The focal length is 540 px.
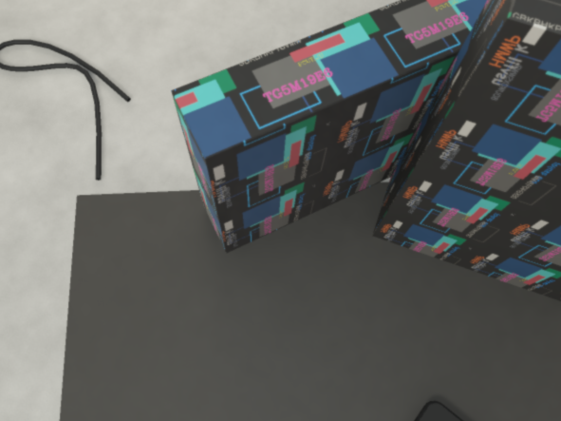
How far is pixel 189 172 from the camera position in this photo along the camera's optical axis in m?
0.516

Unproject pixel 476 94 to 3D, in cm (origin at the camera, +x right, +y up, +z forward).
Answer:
(9.9, 5.9, 27.3)

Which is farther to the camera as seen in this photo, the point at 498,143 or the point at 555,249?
the point at 555,249

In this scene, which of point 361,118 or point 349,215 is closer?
point 361,118

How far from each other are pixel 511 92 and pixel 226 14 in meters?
0.395

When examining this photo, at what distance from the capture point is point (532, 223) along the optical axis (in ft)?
1.222

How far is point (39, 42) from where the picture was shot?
557mm

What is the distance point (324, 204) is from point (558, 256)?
197mm

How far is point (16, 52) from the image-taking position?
55.8 cm

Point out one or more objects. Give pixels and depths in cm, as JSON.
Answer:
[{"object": "box", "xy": [320, 111], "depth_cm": 32.2}]

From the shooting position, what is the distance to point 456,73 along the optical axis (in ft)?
1.044

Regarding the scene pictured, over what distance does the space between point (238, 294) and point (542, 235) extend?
0.817 feet

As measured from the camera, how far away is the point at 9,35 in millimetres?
565

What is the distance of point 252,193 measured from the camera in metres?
0.388

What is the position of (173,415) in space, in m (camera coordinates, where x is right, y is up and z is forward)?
(-0.088, -0.168, 0.439)

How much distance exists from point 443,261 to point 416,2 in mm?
239

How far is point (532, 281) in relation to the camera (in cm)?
46.4

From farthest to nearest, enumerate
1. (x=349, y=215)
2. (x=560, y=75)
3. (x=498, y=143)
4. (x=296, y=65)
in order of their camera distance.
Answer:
(x=349, y=215), (x=296, y=65), (x=498, y=143), (x=560, y=75)
